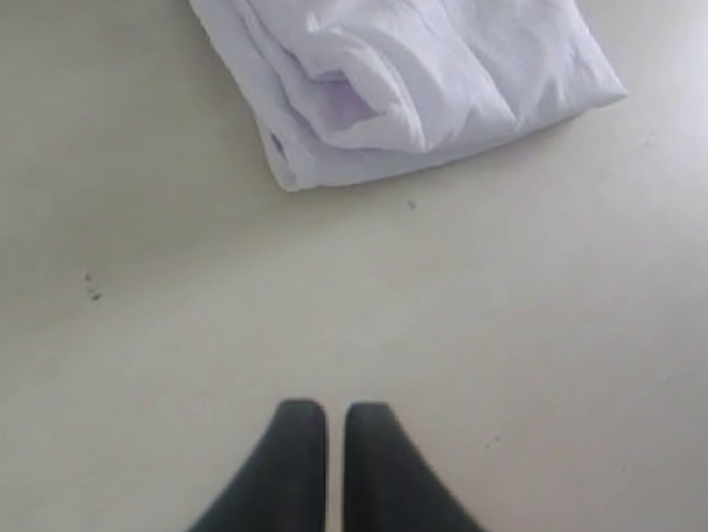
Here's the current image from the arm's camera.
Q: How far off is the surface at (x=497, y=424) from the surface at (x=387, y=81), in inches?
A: It's about 6.4 inches.
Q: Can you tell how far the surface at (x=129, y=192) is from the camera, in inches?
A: The depth is 15.4 inches.
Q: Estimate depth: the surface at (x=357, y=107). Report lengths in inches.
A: The camera is 17.3 inches from the surface at (x=357, y=107).
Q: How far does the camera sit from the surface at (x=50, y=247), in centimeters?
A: The camera is 36.8 centimeters from the surface at (x=50, y=247).
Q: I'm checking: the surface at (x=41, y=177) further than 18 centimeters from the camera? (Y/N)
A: Y
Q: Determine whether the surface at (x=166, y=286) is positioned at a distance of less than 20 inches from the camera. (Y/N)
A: Y
